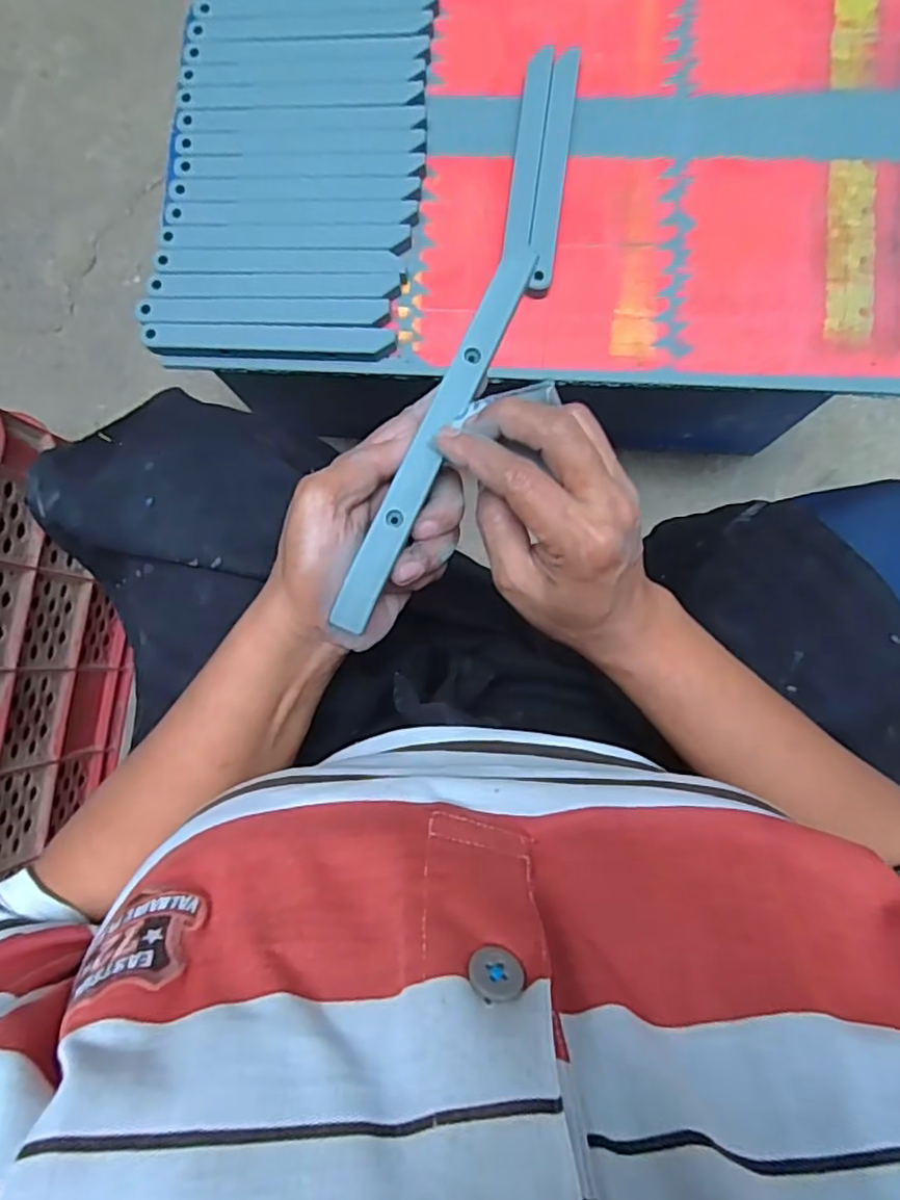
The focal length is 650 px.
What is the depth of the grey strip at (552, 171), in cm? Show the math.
Opposite edges: (568, 49), (536, 297)
True size ≈ 19.4 cm
Apparent size = √((568 − 536)² + (297 − 49)²) = 250 px
Distance = focal length × true size ÷ apparent size = 650 × 19.4 ÷ 250 = 50.4 cm
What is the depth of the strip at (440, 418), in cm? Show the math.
Opposite edges: (524, 252), (341, 632)
True size ≈ 18.9 cm
Apparent size = √((524 − 341)² + (632 − 252)²) = 422 px
Distance = focal length × true size ÷ apparent size = 650 × 18.9 ÷ 422 = 29.1 cm
